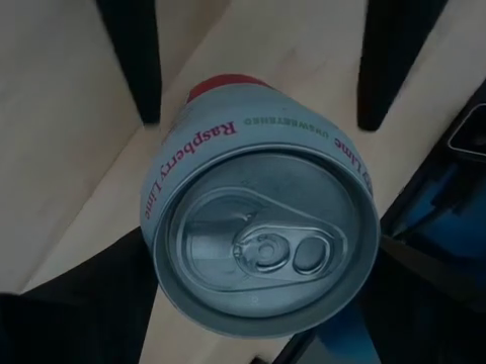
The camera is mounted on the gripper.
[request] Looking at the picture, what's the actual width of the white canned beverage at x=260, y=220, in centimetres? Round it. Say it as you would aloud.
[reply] Six centimetres
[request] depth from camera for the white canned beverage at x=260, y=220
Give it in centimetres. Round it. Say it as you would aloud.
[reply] Eight centimetres
